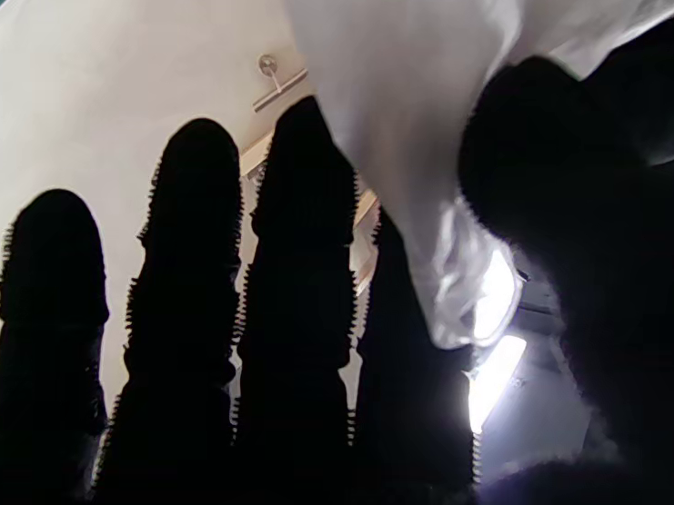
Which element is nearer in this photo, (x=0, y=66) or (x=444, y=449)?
(x=444, y=449)

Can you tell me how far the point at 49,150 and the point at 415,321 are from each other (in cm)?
57.4

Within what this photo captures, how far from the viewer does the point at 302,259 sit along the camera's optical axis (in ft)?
0.343

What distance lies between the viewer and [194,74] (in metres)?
0.638

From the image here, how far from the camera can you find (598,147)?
70 mm

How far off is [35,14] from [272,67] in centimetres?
31.6

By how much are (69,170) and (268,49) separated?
33.2 cm

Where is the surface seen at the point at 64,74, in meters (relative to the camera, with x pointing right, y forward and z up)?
(-0.318, 0.538, 0.209)

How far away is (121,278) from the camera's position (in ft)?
2.028

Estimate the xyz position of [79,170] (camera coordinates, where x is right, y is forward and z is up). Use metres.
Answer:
(-0.311, 0.565, 0.100)

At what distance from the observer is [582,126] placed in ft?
0.237

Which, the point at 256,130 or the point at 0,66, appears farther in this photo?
the point at 256,130

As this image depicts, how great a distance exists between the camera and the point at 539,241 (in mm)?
71

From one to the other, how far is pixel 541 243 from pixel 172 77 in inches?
25.30

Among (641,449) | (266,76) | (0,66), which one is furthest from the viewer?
(266,76)

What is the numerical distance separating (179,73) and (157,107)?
0.056 metres

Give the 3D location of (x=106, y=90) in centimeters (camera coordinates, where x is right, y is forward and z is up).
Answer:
(-28.1, 57.1, 19.9)

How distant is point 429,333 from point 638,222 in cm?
5.1

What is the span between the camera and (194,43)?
633 mm

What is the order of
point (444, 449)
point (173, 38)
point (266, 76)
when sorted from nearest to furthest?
point (444, 449) → point (173, 38) → point (266, 76)

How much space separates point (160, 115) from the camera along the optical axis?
0.617 m

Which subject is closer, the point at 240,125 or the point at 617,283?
the point at 617,283

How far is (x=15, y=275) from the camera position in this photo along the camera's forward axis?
9.9 centimetres
